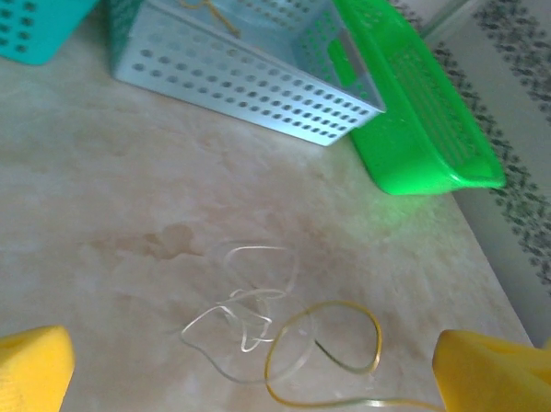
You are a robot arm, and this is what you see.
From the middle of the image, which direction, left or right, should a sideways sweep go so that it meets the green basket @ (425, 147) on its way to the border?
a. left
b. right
b

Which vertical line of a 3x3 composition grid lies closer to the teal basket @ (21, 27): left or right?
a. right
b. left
b

